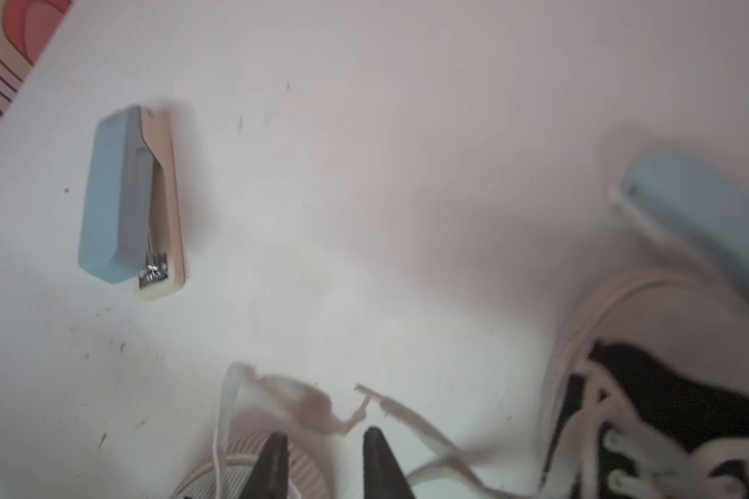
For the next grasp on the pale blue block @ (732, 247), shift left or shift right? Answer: Right
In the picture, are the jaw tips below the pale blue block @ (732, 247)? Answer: Yes
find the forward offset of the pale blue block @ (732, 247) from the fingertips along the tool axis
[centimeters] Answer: 9.1 centimeters
